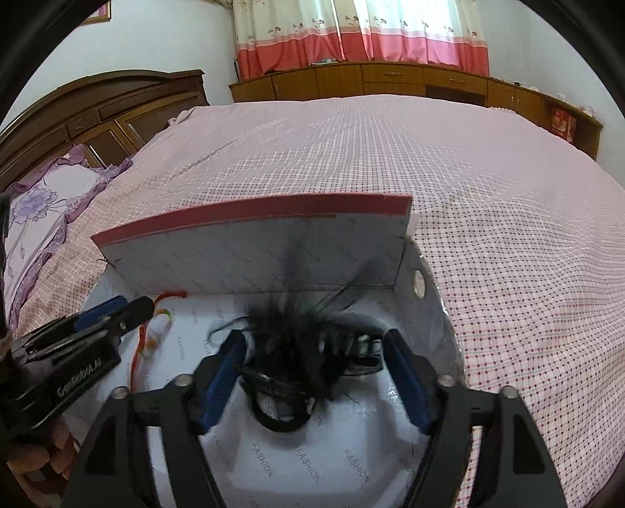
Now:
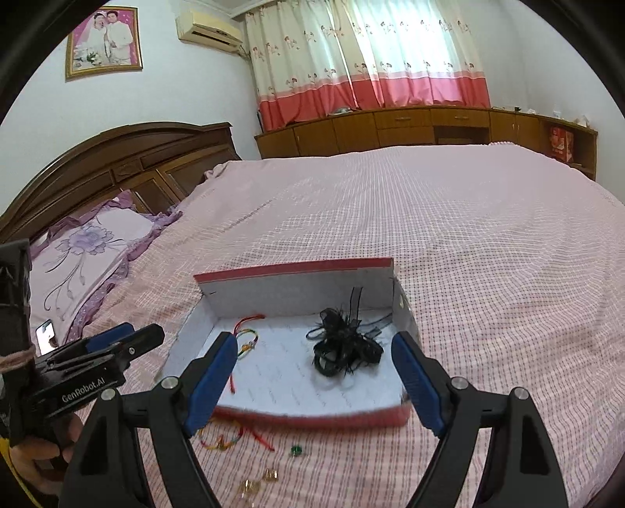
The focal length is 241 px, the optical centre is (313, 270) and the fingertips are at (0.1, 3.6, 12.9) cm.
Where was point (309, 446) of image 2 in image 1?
out of view
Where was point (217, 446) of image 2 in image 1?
out of view
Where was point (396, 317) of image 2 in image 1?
[401, 307]
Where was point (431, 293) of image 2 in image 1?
[454, 268]
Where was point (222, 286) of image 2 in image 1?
[135, 247]
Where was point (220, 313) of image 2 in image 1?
[136, 287]
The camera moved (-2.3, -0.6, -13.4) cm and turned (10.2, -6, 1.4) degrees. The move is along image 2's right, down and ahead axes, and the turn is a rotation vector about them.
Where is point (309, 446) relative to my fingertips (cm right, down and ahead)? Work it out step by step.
In image 1: out of view, so can't triangulate
Estimated depth ≈ 17.2 cm
Right of the camera ≈ -0.4 cm
Down from the camera ≈ 15.6 cm
Offset = (right, down, depth) - fingertips = (-0.4, 15.6, 17.2) - (0.1, 3.6, 12.9) = (-0.5, 12.0, 4.3) cm
Between the fingers? no
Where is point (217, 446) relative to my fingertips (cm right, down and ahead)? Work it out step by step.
In image 1: out of view, so can't triangulate
Estimated depth ≈ 17.9 cm
Right of the camera ≈ -9.7 cm
Down from the camera ≈ 17.7 cm
Offset = (right, down, depth) - fingertips = (-9.7, 17.7, 17.9) - (0.1, 3.6, 12.9) = (-9.8, 14.1, 5.0) cm
Between the fingers? no
